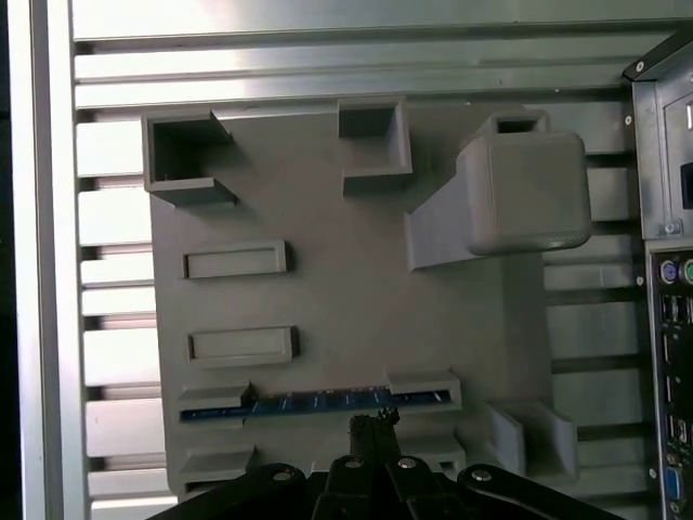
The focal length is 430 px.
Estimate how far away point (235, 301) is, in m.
0.235
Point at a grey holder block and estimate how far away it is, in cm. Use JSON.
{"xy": [177, 138], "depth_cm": 22.0}
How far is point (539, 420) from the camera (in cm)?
22.1
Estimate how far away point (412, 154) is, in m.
0.240
